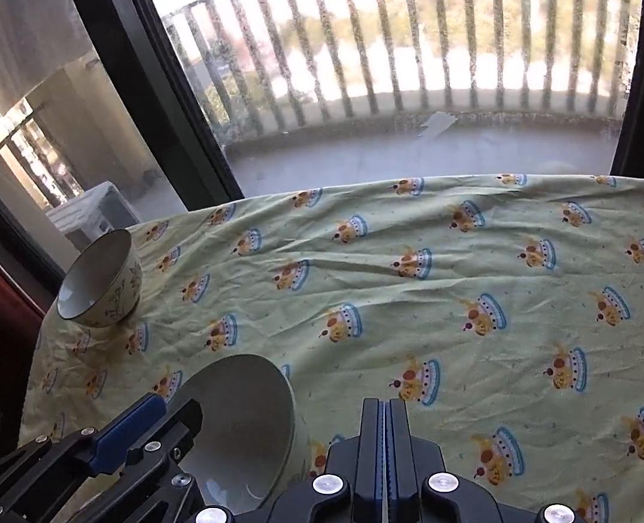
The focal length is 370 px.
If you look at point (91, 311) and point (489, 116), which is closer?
point (91, 311)

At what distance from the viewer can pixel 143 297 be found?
416 mm

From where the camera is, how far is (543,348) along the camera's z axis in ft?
0.78

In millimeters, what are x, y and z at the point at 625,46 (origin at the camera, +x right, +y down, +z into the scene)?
(421, -355, 341)

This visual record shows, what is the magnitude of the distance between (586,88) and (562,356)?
0.46 m

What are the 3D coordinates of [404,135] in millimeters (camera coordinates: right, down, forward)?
(129, -211, 574)

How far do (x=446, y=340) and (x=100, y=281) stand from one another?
0.41 metres

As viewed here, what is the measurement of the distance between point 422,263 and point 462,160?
1.116 ft

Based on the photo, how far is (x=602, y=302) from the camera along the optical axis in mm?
246

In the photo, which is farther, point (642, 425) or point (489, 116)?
point (489, 116)

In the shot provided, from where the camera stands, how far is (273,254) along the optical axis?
1.287 ft

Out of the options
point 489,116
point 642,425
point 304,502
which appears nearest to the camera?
point 304,502

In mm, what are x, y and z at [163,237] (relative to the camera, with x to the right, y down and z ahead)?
(-223, -40, 483)

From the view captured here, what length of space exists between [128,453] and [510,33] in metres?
0.59

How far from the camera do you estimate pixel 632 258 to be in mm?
262

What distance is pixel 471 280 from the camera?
0.30 metres

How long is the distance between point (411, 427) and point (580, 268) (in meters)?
0.21

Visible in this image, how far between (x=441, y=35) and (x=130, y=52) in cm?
44.9

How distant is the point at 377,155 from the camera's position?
613 millimetres

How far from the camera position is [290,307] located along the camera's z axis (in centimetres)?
33.7

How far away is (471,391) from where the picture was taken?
23.7 centimetres

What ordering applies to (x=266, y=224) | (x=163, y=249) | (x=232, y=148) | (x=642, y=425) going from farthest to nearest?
1. (x=232, y=148)
2. (x=163, y=249)
3. (x=266, y=224)
4. (x=642, y=425)

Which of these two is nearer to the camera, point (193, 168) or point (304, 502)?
point (304, 502)
